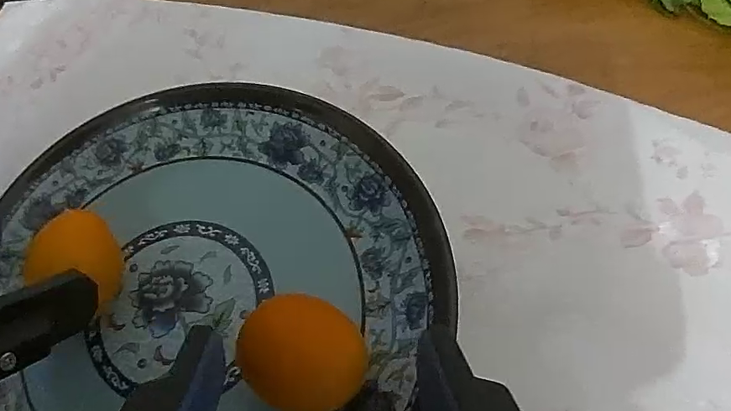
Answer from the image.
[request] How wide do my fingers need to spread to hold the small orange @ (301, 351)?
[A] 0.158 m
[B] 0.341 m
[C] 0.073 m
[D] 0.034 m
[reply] [D]
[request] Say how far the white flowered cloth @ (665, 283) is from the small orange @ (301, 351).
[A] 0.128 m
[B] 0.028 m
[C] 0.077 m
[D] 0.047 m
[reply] [A]
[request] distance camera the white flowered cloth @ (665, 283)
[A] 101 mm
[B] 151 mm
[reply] [B]
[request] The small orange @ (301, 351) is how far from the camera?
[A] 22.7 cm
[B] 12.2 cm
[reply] [B]
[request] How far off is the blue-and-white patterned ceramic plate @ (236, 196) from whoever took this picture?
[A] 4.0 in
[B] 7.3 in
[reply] [B]
